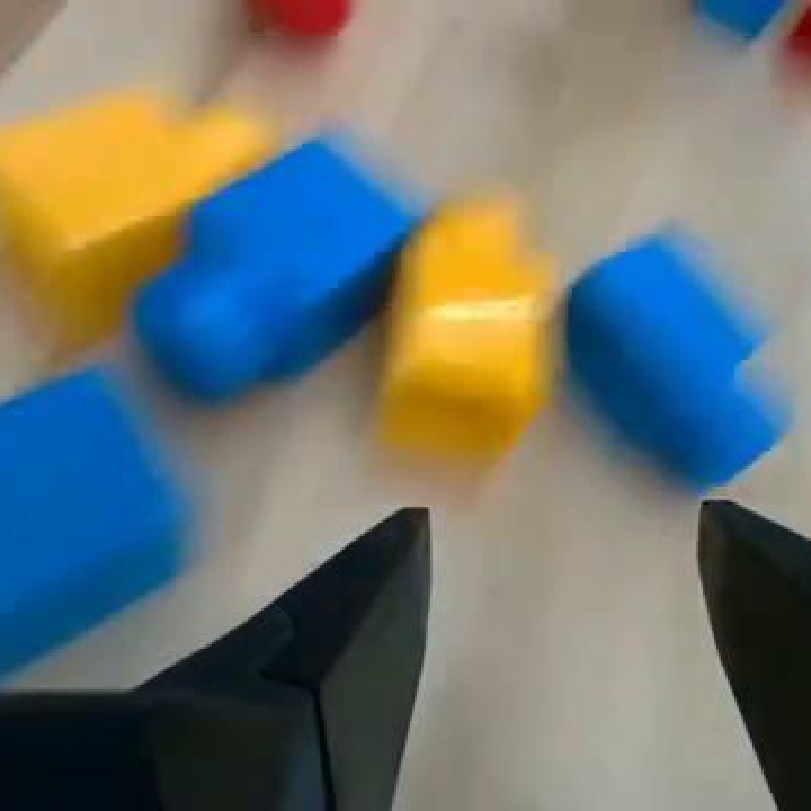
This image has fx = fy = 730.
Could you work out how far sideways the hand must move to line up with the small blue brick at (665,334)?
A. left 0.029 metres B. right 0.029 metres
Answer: B. right 0.029 metres
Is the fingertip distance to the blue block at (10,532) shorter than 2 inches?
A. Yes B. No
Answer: B. No
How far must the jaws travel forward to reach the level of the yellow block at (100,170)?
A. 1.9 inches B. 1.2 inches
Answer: A. 1.9 inches
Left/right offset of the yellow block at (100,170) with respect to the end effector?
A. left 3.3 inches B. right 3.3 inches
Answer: A. left 3.3 inches
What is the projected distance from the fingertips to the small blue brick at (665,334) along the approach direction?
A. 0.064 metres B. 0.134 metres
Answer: A. 0.064 metres
